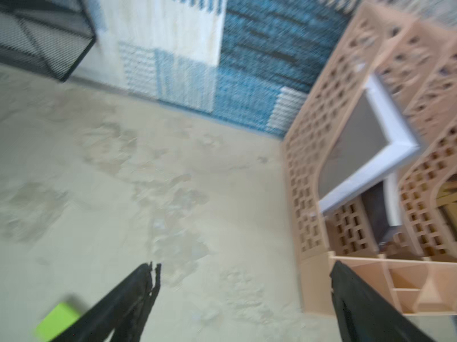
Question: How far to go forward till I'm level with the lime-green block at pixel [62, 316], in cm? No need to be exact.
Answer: 7 centimeters

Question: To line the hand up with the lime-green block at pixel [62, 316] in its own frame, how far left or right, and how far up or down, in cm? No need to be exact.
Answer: Left 22 centimeters; down 16 centimeters

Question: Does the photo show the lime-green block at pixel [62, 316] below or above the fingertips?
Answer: Below

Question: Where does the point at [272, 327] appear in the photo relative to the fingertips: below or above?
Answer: Below

